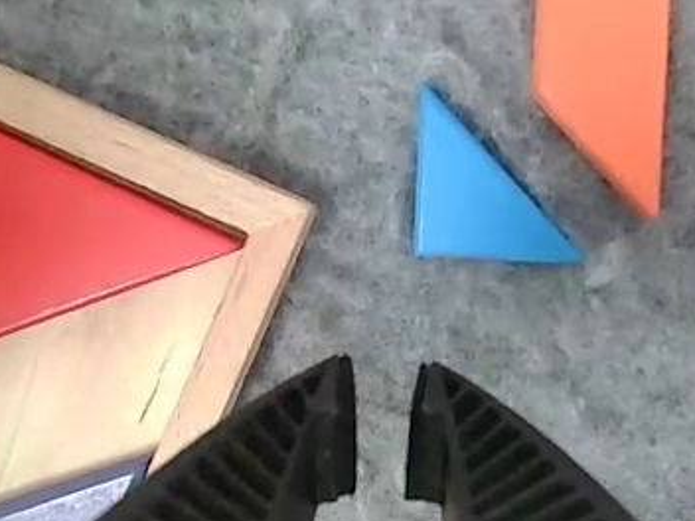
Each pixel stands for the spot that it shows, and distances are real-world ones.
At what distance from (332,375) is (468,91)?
0.251ft

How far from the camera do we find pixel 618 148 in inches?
6.68

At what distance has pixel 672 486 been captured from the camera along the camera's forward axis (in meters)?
0.18

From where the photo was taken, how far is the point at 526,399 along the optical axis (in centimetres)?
18.5

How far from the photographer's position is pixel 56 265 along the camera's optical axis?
0.18 m

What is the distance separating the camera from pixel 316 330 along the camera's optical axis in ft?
0.62

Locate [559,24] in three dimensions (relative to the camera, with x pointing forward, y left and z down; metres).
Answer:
(0.169, -0.041, -0.046)

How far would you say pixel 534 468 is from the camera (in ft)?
0.35

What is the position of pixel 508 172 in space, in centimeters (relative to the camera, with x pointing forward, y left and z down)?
(17.6, -3.2, -1.8)

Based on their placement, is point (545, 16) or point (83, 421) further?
point (83, 421)

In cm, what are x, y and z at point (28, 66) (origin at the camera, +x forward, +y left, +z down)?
(19.2, 6.6, -4.1)

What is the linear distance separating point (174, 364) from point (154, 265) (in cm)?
2.3

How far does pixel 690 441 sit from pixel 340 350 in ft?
0.25

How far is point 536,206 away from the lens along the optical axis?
17.4 centimetres

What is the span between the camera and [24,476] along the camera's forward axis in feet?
0.65

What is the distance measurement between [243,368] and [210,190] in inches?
1.45

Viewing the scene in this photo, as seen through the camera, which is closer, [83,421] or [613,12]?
[613,12]

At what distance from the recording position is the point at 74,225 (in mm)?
183

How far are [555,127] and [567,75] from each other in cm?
1.2

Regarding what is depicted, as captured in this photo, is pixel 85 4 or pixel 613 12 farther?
pixel 85 4

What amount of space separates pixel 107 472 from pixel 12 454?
0.02m
